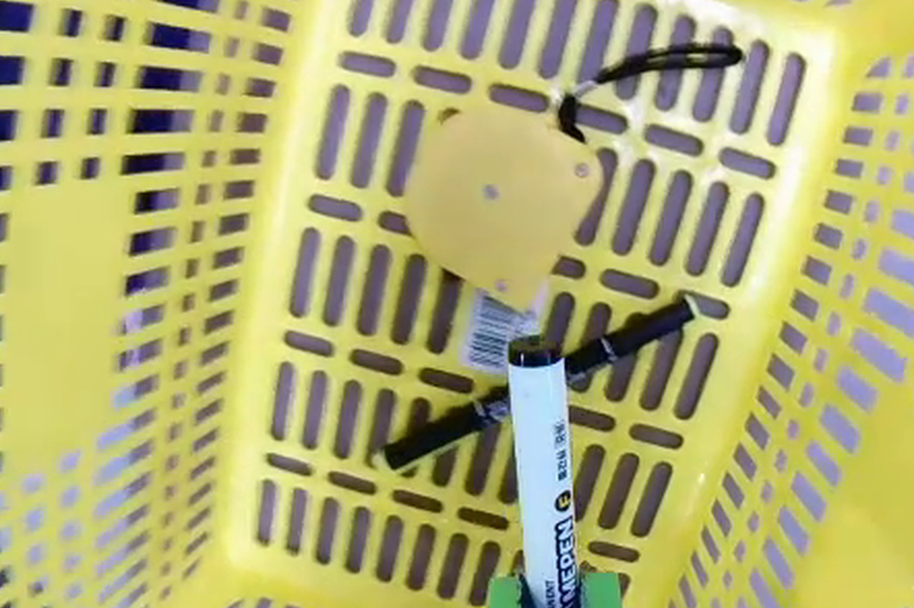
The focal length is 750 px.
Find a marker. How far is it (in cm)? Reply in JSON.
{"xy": [536, 369], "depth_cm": 12.3}
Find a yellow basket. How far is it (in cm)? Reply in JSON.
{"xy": [145, 302], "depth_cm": 20.7}
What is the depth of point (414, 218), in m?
0.240
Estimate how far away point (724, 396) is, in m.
0.275
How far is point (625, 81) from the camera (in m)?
0.240
